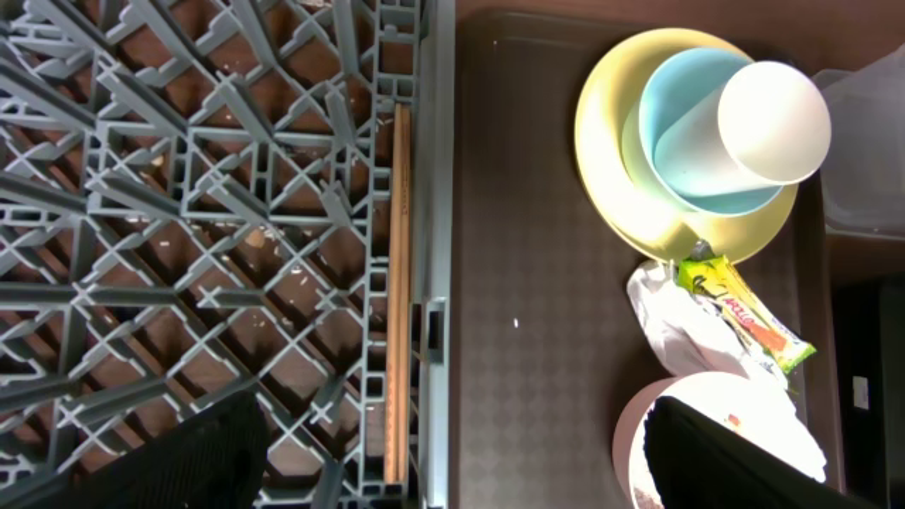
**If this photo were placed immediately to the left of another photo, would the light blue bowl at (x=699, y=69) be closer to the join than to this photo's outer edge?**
Yes.

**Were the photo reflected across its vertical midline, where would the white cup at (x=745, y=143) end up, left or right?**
Left.

